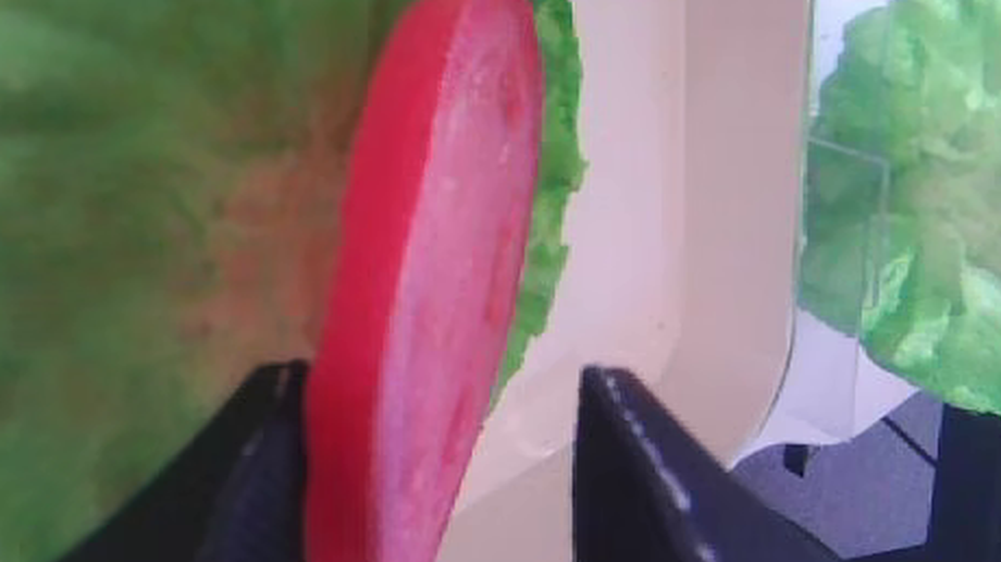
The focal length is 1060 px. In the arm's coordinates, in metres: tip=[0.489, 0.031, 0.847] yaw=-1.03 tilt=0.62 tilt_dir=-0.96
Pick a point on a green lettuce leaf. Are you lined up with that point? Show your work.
Green lettuce leaf: pixel (68, 255)
Where the gripper would land, going straight down: (262, 273)
Gap right in the picture ~ -0.027 m
Gap up in the picture ~ 0.011 m
Picture right, in the arm's axes = (cos(yaw), sin(yaw)) = (cos(-1.03), sin(-1.03)) = (0.515, -0.857)
Picture up, in the arm's axes = (-sin(yaw), cos(yaw)) = (0.857, 0.515)
Move = gap right * picture right + gap up * picture up = -0.027 * (0.515, -0.857) + 0.011 * (0.857, 0.515) = (-0.004, 0.029) m
New position = tip + move = (0.489, 0.031) + (-0.004, 0.029) = (0.485, 0.060) m
Distance to move = sqrt((-0.004)**2 + 0.029**2) = 0.029 m
Lined up (within 0.02 m)? 0.029 >= 0.02, so no
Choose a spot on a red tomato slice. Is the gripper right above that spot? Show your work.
Red tomato slice: pixel (425, 340)
Where the gripper would land, going straight down: (262, 273)
Gap right in the picture ~ -0.008 m, after correcting for the viewing angle (in raw pixels, the point is right of the landing spot)
Gap up in the picture ~ 0.014 m, after correcting for the viewing angle (in raw pixels, the point is below the landing spot)
Picture right, in the arm's axes = (cos(yaw), sin(yaw)) = (cos(-1.03), sin(-1.03)) = (0.515, -0.857)
Picture up, in the arm's axes = (-sin(yaw), cos(yaw)) = (0.857, 0.515)
Move = gap right * picture right + gap up * picture up = -0.008 * (0.515, -0.857) + 0.014 * (0.857, 0.515) = (0.008, 0.014) m
New position = tip + move = (0.489, 0.031) + (0.008, 0.014) = (0.497, 0.045) m
Distance to move = sqrt(0.008**2 + 0.014**2) = 0.016 m
Lined up (within 0.02 m)? 0.016 < 0.02, so yes
